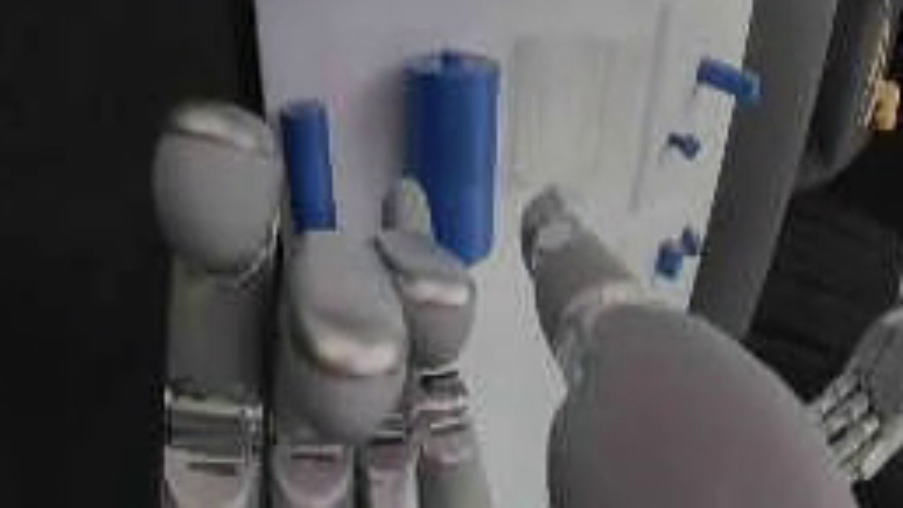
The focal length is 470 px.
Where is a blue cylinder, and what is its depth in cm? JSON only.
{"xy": [446, 96], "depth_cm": 14.2}
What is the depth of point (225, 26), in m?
0.115
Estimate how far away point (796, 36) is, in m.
0.452
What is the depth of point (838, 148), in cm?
123.8
